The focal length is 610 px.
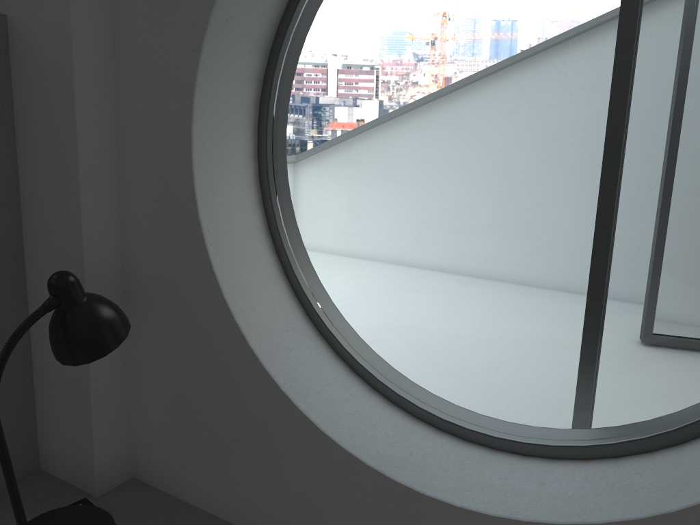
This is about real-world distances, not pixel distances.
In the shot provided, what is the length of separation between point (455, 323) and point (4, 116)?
19.3 meters

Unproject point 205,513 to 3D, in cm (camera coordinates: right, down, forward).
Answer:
(-41, 77, 173)

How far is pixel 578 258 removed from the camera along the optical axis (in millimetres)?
20272

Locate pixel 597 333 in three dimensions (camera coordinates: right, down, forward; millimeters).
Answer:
(7191, 2608, 17631)

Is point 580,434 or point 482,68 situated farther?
point 482,68

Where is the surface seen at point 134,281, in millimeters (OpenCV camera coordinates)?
(-621, 108, 1744)

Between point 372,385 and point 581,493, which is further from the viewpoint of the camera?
point 372,385

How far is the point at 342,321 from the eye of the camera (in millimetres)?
18970

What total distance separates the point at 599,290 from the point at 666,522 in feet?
59.0

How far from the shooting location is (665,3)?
107ft

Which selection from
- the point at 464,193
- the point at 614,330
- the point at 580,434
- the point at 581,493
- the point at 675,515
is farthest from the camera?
the point at 614,330

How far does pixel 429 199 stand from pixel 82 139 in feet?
67.0

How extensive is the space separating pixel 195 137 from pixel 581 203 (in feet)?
66.9

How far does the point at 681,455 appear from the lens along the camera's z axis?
4.11ft

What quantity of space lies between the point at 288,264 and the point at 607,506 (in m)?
1.01

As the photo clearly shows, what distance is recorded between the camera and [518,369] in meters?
19.1

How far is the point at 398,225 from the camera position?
2187 cm

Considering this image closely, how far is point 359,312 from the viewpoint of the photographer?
67.4ft

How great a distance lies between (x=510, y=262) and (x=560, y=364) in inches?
154

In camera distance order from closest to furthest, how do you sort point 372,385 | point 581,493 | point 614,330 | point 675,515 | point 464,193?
point 675,515, point 581,493, point 372,385, point 464,193, point 614,330

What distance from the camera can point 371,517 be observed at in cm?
143

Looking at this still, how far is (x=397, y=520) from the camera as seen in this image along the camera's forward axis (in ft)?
4.58

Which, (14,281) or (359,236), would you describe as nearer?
(14,281)
